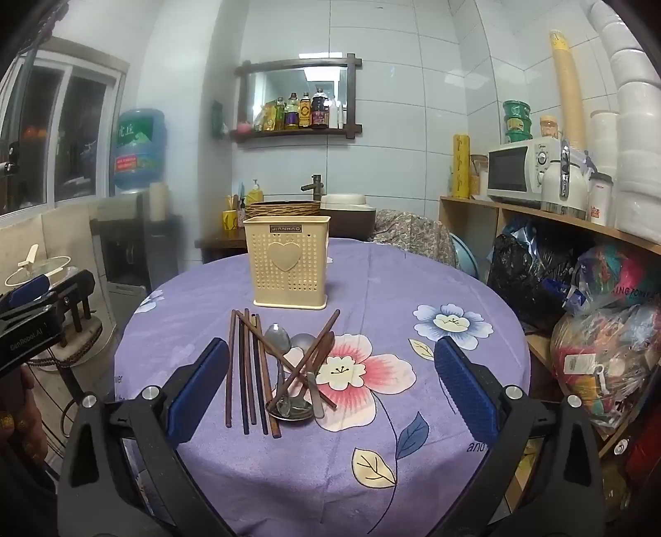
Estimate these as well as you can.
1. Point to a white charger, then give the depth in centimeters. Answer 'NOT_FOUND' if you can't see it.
NOT_FOUND
2. The spot at pixel column 115, row 276 is how far from the spot at pixel column 204, row 441?
120 centimetres
3. dark wooden chopsticks visible? Return a boolean.
True
4. How far is the spot at pixel column 322, row 173 from where the picture was taken?
141 centimetres
5. What's the z-distance of the metal spoons seen at column 277, row 339 from the camera? Answer 'NOT_FOUND' if you can't see it.
32 centimetres
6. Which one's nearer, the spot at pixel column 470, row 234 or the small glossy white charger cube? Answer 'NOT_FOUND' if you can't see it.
NOT_FOUND
7. is the camera less than 20 centimetres away from the cream utensil holder
Return a boolean. Answer 'NOT_FOUND' if you can't see it.
False
